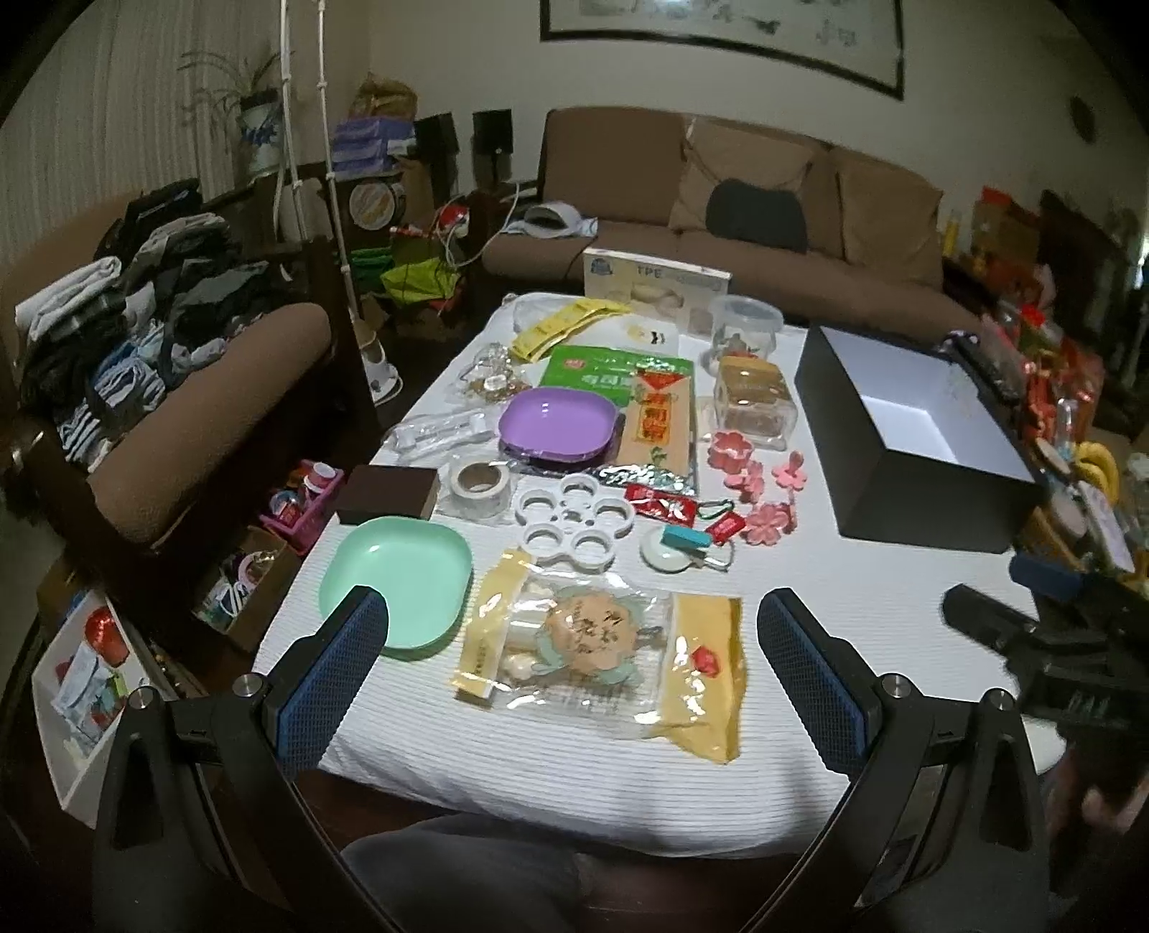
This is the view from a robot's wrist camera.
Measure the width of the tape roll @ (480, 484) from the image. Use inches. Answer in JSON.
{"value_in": 2.3}

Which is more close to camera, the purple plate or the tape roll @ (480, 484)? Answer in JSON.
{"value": "tape roll"}

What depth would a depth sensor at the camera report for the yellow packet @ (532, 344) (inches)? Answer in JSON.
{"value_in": 26.5}

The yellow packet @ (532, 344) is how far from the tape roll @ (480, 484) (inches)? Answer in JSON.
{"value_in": 12.0}

